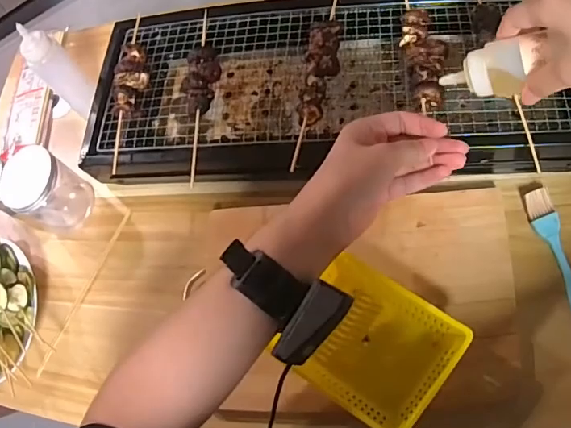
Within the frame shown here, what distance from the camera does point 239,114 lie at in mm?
606

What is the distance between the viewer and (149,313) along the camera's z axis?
1.809ft

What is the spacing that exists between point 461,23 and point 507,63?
174 mm

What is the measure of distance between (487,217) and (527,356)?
151mm

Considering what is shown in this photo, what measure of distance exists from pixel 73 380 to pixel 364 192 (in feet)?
1.358

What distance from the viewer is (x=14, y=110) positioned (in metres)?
0.705

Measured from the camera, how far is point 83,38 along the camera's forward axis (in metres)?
0.742

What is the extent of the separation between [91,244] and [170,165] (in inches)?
6.06

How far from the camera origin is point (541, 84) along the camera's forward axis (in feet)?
1.168

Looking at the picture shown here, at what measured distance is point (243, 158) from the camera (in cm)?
54.9

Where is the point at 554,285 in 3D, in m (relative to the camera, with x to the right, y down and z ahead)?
(0.276, 0.078, 0.453)

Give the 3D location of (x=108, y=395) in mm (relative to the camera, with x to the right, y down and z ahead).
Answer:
(-137, 144, 353)

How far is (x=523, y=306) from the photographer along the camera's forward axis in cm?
45.1

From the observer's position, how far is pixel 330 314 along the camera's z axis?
378mm

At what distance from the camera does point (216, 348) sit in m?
0.359

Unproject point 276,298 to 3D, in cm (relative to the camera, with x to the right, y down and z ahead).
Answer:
(-0.7, 6.5, 38.0)
